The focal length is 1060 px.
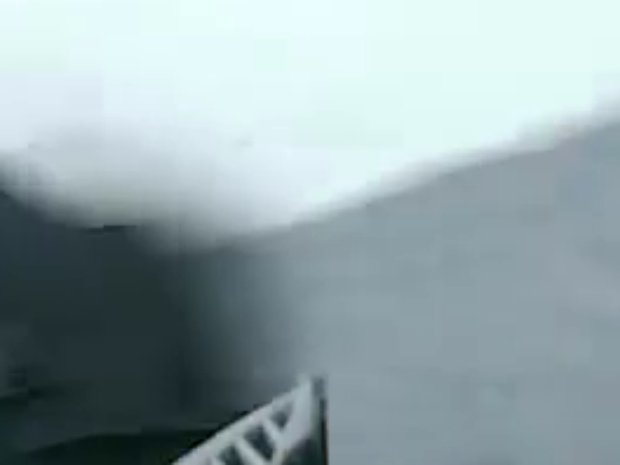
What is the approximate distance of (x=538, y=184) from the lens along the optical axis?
0.514m

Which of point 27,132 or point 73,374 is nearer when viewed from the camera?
point 73,374

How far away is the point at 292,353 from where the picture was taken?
52.3cm

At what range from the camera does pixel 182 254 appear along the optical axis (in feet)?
2.020

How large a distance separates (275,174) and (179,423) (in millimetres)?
176

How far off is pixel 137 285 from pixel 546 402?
0.200 metres

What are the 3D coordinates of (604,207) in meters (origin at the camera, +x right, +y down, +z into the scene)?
(0.137, -0.011, 0.483)

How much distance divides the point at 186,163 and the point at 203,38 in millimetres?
81

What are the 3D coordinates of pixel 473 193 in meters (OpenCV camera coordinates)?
(0.083, -0.020, 0.533)

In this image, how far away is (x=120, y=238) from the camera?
0.543 meters

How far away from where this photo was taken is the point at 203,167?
58.7 centimetres

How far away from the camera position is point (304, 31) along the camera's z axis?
52.6 cm

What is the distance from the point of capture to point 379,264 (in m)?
0.533

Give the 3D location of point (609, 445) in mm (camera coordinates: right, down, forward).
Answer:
(117, 84, 406)

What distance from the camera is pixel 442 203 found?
1.767 feet

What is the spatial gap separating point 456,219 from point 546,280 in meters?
0.069

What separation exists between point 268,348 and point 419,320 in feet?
0.270

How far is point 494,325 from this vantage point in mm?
472

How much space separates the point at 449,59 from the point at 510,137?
52 mm
